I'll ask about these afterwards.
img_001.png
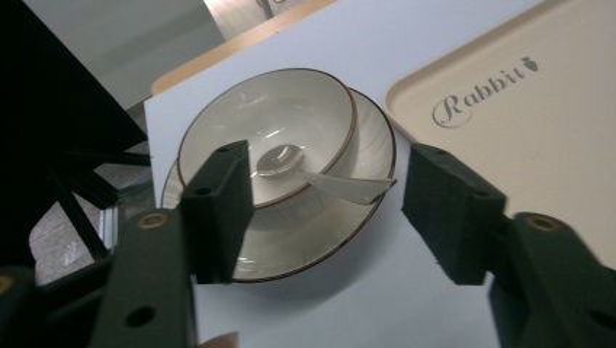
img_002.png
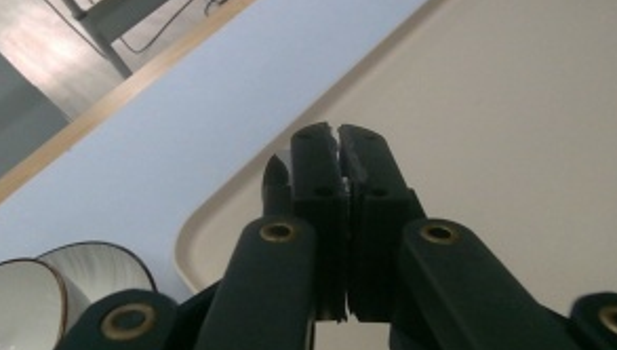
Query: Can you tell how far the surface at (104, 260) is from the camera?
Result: 0.284 m
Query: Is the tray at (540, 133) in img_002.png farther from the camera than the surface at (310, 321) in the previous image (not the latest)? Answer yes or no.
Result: Yes
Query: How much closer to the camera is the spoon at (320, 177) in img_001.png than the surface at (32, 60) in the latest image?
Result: 2.691 m
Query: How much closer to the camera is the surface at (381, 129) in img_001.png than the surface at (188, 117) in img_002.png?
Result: 0.180 m
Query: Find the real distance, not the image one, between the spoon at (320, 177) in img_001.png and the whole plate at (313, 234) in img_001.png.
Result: 0.065 m
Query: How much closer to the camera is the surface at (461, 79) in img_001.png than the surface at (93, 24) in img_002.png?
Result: 1.484 m
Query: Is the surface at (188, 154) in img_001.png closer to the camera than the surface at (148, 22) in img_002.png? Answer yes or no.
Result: Yes
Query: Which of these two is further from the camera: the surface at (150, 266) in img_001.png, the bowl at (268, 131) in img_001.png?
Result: The bowl at (268, 131) in img_001.png
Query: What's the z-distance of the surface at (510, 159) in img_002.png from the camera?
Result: 0.250 m
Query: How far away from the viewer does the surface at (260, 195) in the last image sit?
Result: 0.301 m
